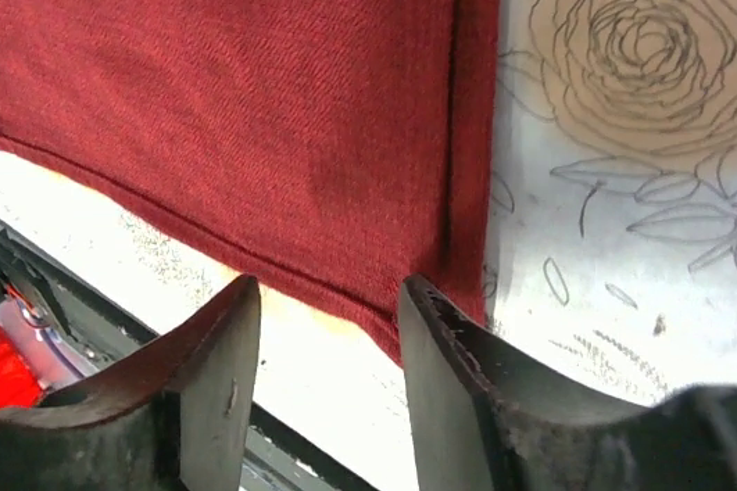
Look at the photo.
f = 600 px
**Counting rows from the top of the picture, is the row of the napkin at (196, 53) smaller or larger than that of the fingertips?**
smaller

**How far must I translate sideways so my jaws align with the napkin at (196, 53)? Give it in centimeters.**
left 3.4

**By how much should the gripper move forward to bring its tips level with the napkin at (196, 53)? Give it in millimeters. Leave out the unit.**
49

